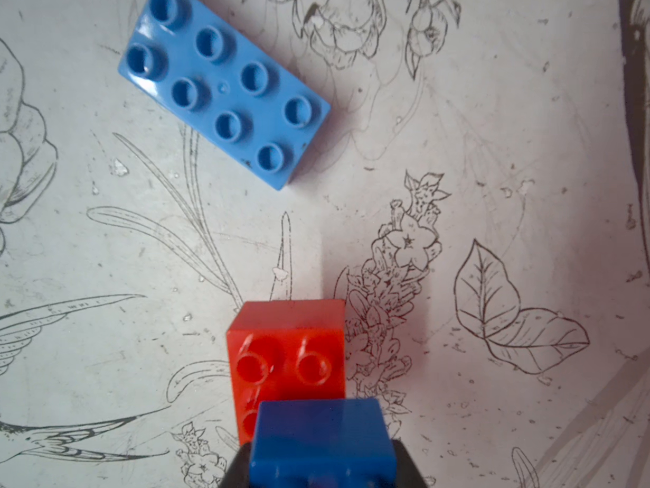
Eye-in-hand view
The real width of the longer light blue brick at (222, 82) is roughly three centimetres.
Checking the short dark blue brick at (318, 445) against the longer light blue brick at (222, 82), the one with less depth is the short dark blue brick.
